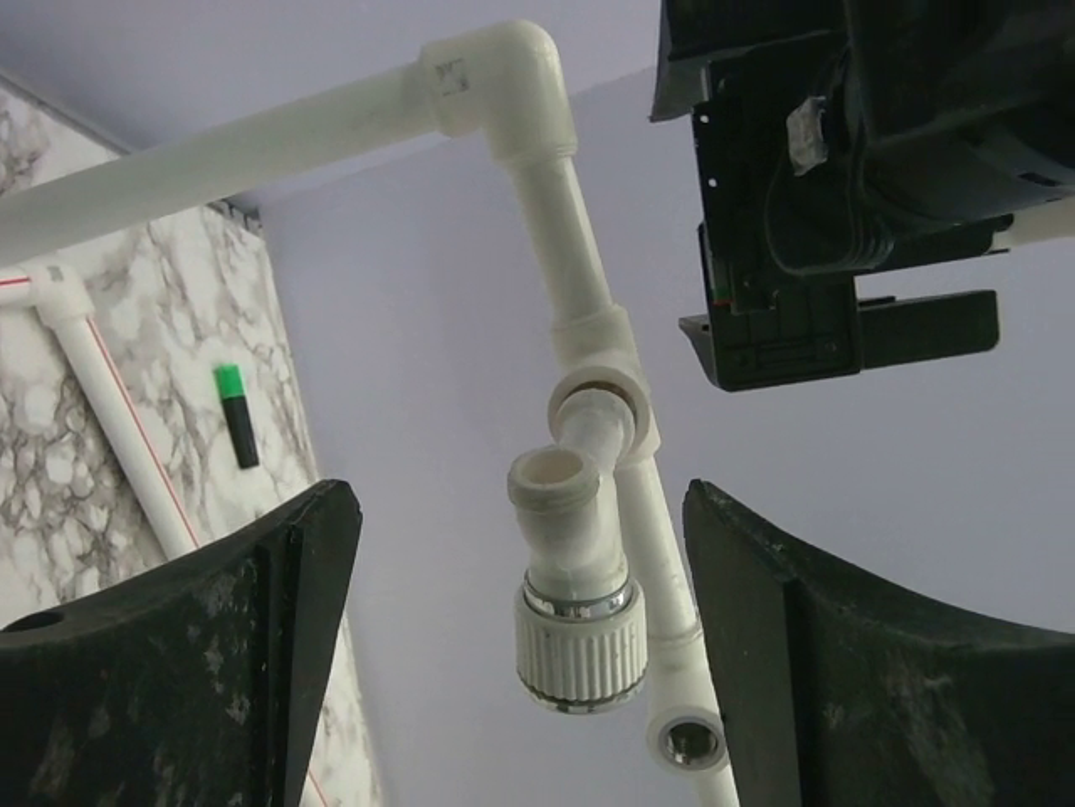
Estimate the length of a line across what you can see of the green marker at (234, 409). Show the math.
Physical size ≈ 10.4 cm
Edge pixels: (225, 366), (248, 468)
Size in the image = √((248 − 225)² + (468 − 366)²) = 105 px
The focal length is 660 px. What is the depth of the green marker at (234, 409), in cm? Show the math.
Depth = focal length × physical size / size in the image = 660 × 10.4 / 105 = 65.4 cm
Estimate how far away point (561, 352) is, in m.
0.259
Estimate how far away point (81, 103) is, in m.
0.593
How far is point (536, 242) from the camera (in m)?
0.253
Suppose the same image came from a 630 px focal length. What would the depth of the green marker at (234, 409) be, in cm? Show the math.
Depth = focal length × physical size / size in the image = 630 × 10.4 / 105 = 62.4 cm
